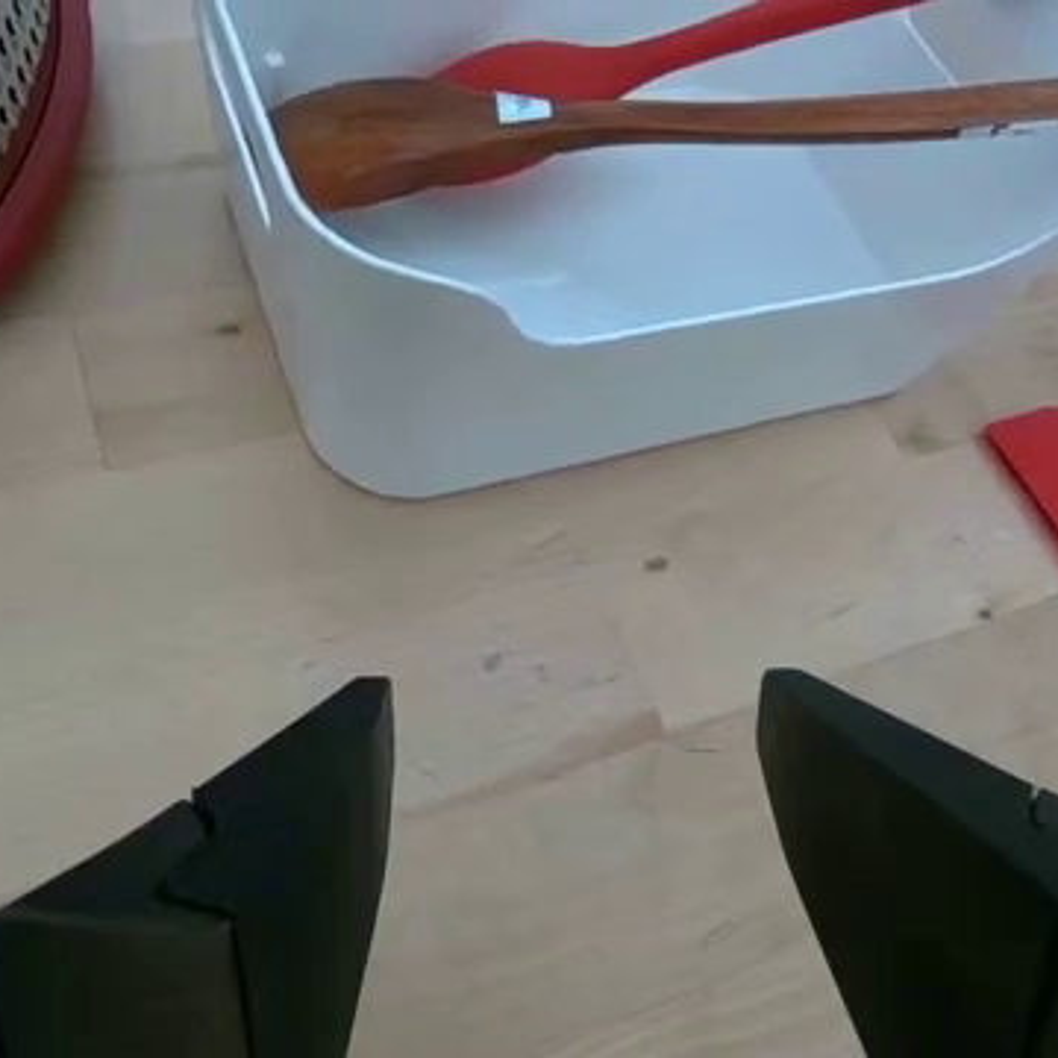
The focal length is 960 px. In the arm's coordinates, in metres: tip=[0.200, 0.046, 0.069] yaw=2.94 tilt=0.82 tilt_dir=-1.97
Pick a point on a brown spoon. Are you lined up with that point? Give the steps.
Brown spoon: pixel (712, 124)
Spot straight below the gripper: (446, 827)
Offset right in the image ≈ 0.053 m
Offset up in the image ≈ 0.153 m
Image right, in the arm's axes = (cos(yaw), sin(yaw)) = (cos(2.94), sin(2.94)) = (-0.980, 0.200)
Image up, in the arm's axes = (-sin(yaw), cos(yaw)) = (-0.200, -0.980)
Move = offset right × image right + offset up × image up = 0.053 × (-0.980, 0.200) + 0.153 × (-0.200, -0.980) = (-0.083, -0.139) m
Goal = tip + move = (0.200, 0.046) + (-0.083, -0.139) = (0.117, -0.093) m
Length of the move = √((-0.083)² + (-0.139)²) = 0.162 m
Lined up (within 0.02 m)? 0.162 ≥ 0.02, so no
